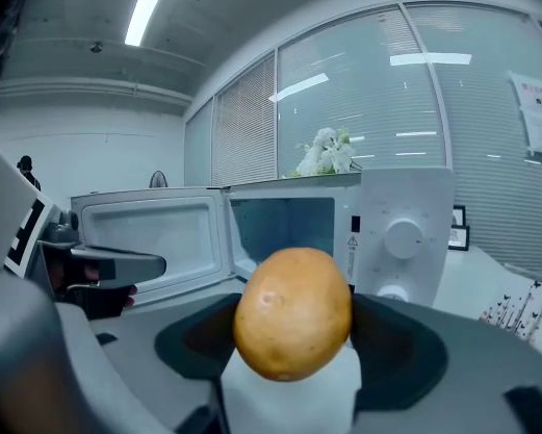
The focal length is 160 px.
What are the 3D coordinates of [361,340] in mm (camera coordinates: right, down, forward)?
(45, 66, 61)

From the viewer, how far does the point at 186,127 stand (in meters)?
2.520

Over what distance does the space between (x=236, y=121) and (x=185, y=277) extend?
1617 millimetres

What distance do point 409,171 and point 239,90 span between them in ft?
6.370

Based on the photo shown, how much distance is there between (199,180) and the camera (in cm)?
218.6

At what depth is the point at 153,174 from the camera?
2267 millimetres

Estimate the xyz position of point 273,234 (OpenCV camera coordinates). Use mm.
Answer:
(7, 62, 549)

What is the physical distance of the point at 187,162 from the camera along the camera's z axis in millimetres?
2487

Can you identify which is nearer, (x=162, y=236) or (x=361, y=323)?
(x=361, y=323)

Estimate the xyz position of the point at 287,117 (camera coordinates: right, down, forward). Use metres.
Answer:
(0.107, -0.751, 1.063)

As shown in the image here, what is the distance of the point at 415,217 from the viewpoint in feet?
0.373

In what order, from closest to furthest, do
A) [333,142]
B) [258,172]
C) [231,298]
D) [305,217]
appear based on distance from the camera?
[231,298] < [333,142] < [305,217] < [258,172]

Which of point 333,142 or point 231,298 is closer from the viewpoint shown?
point 231,298

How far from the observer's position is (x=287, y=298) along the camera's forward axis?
2.60 inches

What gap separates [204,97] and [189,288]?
2655 mm

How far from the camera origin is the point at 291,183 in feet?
0.839

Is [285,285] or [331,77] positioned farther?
[331,77]

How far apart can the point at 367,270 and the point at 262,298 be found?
14.4cm

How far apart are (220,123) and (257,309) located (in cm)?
211.3

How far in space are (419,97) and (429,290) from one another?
98.9cm

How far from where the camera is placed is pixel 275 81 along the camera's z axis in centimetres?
110.8

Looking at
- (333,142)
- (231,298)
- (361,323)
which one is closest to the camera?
(361,323)

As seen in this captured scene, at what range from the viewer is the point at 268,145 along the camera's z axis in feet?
3.997
